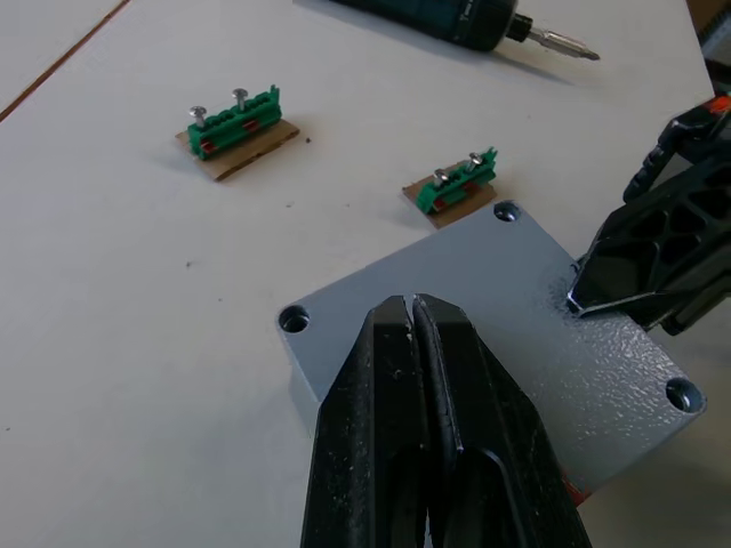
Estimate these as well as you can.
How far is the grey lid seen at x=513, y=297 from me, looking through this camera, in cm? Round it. roughly 12 centimeters
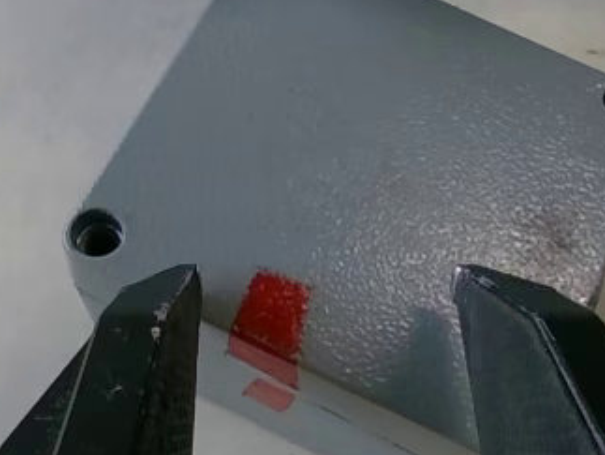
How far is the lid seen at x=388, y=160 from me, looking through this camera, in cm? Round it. roughly 12 centimeters
